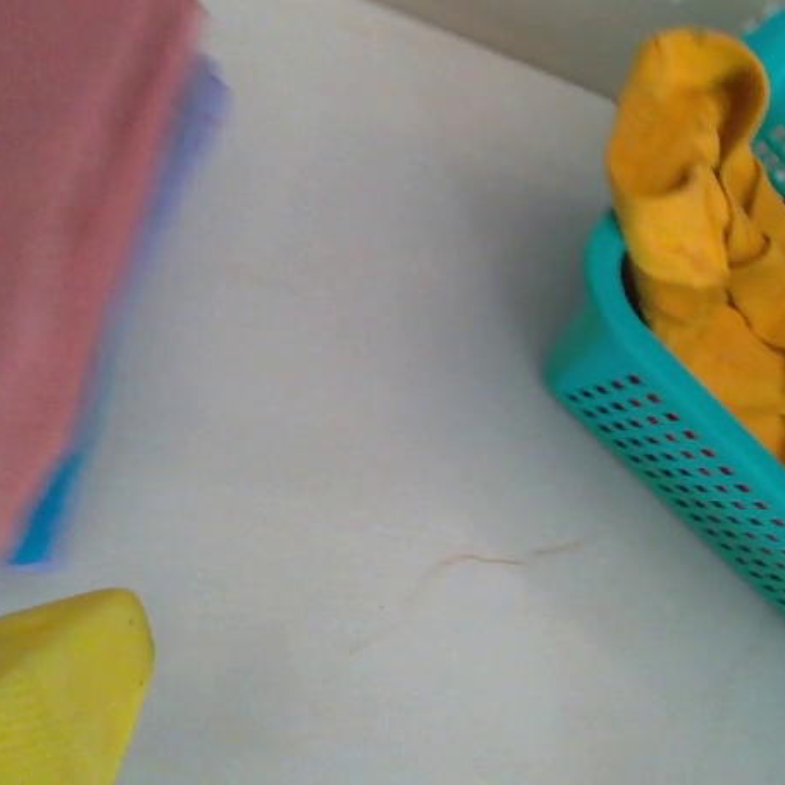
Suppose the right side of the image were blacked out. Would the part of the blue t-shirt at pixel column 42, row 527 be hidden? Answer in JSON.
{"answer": "no"}

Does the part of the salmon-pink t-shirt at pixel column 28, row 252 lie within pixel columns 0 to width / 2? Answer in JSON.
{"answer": "yes"}

